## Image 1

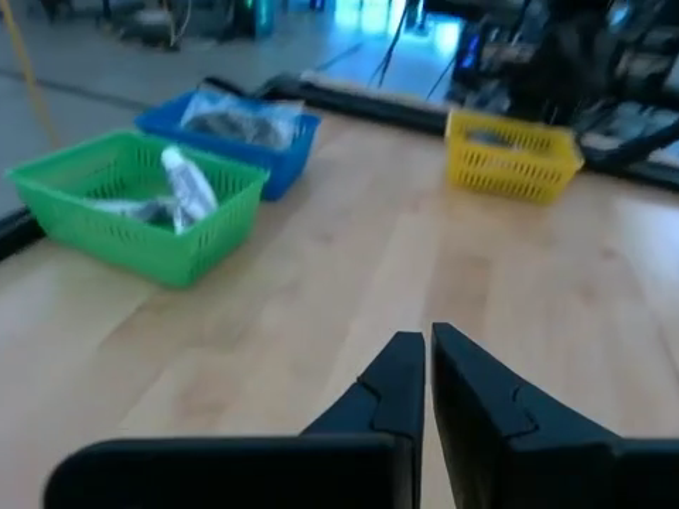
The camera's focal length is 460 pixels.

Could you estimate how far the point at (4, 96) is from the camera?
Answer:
93.0in
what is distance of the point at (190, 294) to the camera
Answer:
13.5in
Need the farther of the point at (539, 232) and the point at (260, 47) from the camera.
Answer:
the point at (260, 47)
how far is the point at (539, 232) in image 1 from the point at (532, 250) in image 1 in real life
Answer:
1.6in
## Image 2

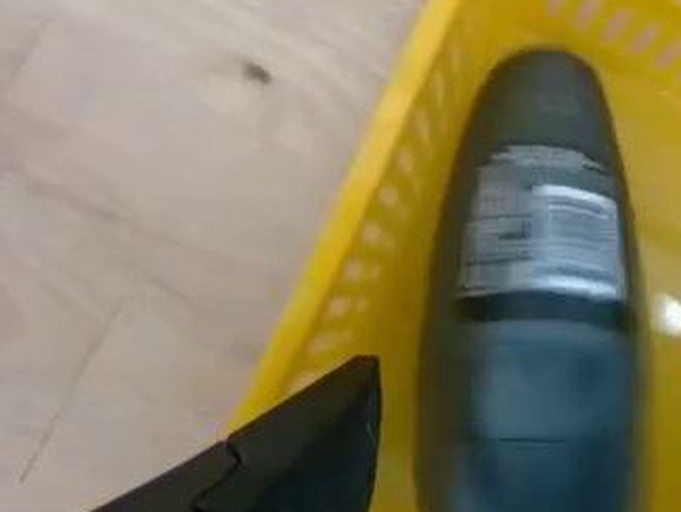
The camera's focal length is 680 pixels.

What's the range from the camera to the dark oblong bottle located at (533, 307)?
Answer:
4.7in
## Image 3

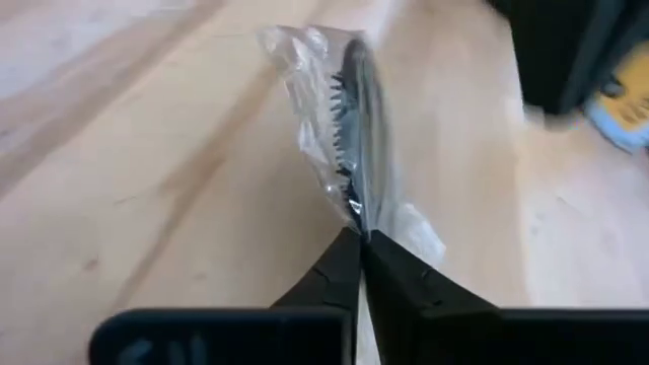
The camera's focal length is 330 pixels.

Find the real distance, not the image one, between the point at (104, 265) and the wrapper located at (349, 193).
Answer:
3.2in
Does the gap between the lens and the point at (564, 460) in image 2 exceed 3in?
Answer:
yes
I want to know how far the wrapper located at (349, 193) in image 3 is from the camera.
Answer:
4.3in
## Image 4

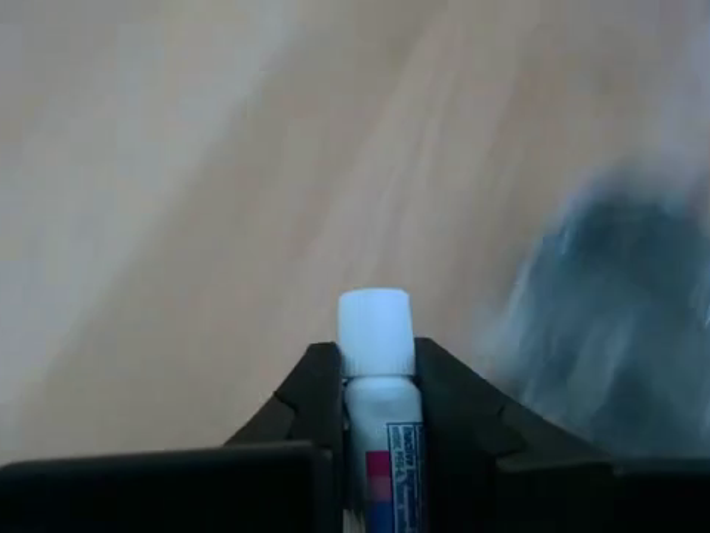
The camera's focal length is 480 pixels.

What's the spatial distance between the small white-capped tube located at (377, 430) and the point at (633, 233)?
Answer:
6.2in
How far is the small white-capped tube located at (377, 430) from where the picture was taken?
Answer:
3.1in
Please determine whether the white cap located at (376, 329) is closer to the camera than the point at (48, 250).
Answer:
yes
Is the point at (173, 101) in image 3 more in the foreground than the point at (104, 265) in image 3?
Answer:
no
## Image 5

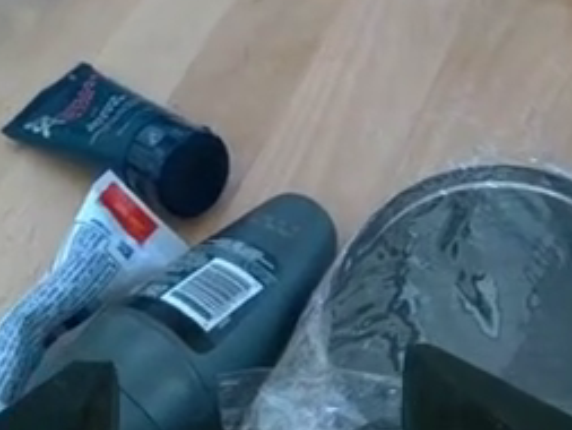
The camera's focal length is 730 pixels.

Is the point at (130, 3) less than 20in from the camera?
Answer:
yes
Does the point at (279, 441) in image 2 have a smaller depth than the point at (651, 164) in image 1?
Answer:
yes
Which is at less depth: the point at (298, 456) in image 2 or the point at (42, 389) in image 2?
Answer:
the point at (298, 456) in image 2
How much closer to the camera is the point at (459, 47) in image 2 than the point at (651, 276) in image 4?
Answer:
2.4in
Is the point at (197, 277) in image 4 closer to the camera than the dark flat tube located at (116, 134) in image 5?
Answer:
yes
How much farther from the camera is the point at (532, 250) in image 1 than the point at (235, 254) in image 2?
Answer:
10.2in
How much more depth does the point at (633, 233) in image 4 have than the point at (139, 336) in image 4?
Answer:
2.3in
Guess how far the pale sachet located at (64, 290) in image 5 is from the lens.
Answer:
8.0in
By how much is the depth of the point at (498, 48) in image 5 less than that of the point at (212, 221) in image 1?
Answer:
2.9in
